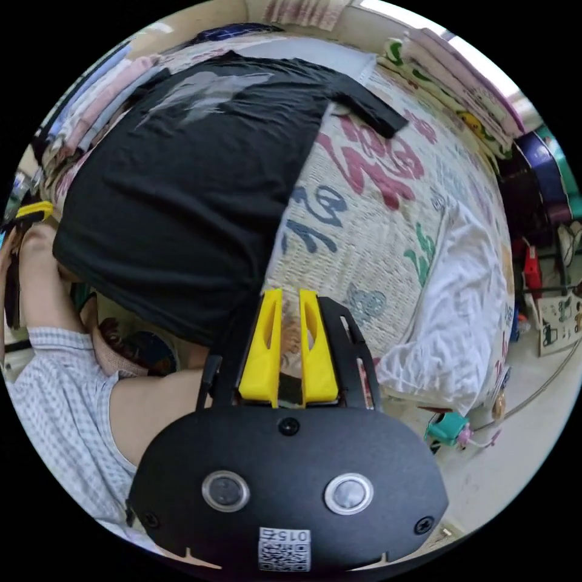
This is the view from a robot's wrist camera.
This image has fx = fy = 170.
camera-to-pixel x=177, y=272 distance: 26.1 centimeters
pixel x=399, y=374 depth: 31.4 centimeters
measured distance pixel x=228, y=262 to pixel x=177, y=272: 9.6 centimeters
